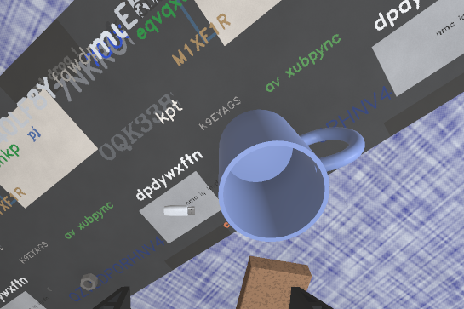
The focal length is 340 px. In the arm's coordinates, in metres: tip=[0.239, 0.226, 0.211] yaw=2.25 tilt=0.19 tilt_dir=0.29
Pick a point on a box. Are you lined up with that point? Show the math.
Box: at (266, 306)
Where the gripper would land: (215, 176)
Offset right in the image: about 0.060 m
Offset up in the image: about -0.136 m
Image right, in the arm's axes = (cos(yaw), sin(yaw)) = (cos(2.25), sin(2.25)) = (-0.628, 0.778)
Image up, in the arm's axes = (-sin(yaw), cos(yaw)) = (-0.778, -0.628)
Move = offset right * image right + offset up * image up = 0.060 * (-0.628, 0.778) + (-0.136) * (-0.778, -0.628) = (0.068, 0.132) m
Target = tip + move = (0.239, 0.226) + (0.068, 0.132) = (0.307, 0.358) m
Distance to move = sqrt(0.068^2 + 0.132^2) = 0.148 m
Lined up (within 0.02 m)? 0.148 >= 0.02, so no
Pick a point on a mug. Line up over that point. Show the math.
Mug: at (277, 174)
Where the gripper would land: (215, 176)
Offset right in the image: about 0.056 m
Offset up in the image: about 0.006 m
Image right, in the arm's axes = (cos(yaw), sin(yaw)) = (cos(2.25), sin(2.25)) = (-0.628, 0.778)
Image up, in the arm's axes = (-sin(yaw), cos(yaw)) = (-0.778, -0.628)
Move = offset right * image right + offset up * image up = 0.056 * (-0.628, 0.778) + 0.006 * (-0.778, -0.628) = (-0.040, 0.040) m
Target = tip + move = (0.239, 0.226) + (-0.040, 0.040) = (0.199, 0.266) m
Distance to move = sqrt((-0.040)^2 + 0.040^2) = 0.057 m
Lined up already (within 0.02 m)? 0.057 >= 0.02, so no
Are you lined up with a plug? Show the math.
Plug: at (179, 210)
Where the gripper would land: (215, 176)
Offset right in the image: about -0.035 m
Offset up in the image: about -0.034 m
Image right, in the arm's axes = (cos(yaw), sin(yaw)) = (cos(2.25), sin(2.25)) = (-0.628, 0.778)
Image up, in the arm's axes = (-sin(yaw), cos(yaw)) = (-0.778, -0.628)
Move = offset right * image right + offset up * image up = -0.035 * (-0.628, 0.778) + (-0.034) * (-0.778, -0.628) = (0.048, -0.006) m
Target = tip + move = (0.239, 0.226) + (0.048, -0.006) = (0.287, 0.220) m
Distance to move = sqrt(0.048^2 + (-0.006)^2) = 0.048 m
Lined up (within 0.02 m)? 0.048 >= 0.02, so no
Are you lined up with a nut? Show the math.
Nut: at (88, 284)
Where the gripper would land: (215, 176)
Offset right in the image: about -0.138 m
Offset up in the image: about -0.134 m
Image right, in the arm's axes = (cos(yaw), sin(yaw)) = (cos(2.25), sin(2.25)) = (-0.628, 0.778)
Image up, in the arm's axes = (-sin(yaw), cos(yaw)) = (-0.778, -0.628)
Move = offset right * image right + offset up * image up = -0.138 * (-0.628, 0.778) + (-0.134) * (-0.778, -0.628) = (0.191, -0.023) m
Target = tip + move = (0.239, 0.226) + (0.191, -0.023) = (0.430, 0.203) m
Distance to move = sqrt(0.191^2 + (-0.023)^2) = 0.192 m
Lined up (within 0.02 m)? 0.192 >= 0.02, so no
